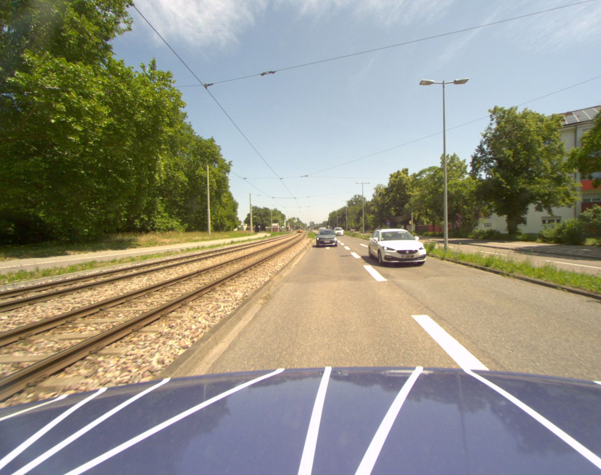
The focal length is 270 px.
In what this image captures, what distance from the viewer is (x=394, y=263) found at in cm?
1030

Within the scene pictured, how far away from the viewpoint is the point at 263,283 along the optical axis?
815 cm

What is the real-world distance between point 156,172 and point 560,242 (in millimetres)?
31006

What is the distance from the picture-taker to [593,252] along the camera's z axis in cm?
1153

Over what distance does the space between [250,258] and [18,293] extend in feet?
28.7

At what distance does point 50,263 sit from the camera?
12981 mm

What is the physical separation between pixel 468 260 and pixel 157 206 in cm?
3839

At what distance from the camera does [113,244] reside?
22275mm

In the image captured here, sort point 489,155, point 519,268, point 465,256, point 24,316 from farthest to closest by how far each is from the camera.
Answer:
point 489,155 → point 465,256 → point 519,268 → point 24,316

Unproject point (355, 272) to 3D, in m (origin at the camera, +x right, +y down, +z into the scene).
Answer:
(1.85, 1.15, 8.75)

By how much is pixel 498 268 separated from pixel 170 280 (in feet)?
33.4

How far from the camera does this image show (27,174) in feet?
49.9

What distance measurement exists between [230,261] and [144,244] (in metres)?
13.2

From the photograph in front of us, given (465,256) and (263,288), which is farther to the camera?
(465,256)

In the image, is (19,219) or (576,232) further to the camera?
(19,219)

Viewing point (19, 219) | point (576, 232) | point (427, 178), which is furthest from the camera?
point (427, 178)

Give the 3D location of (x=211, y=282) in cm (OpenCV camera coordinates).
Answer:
(-266, 138, 868)

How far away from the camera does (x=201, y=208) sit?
147ft

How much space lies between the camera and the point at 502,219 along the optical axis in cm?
3588

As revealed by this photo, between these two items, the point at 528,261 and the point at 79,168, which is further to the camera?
the point at 79,168

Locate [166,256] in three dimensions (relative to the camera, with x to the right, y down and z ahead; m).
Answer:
(-6.98, 1.01, 15.26)

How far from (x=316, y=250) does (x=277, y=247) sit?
488cm

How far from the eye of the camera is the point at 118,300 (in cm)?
686
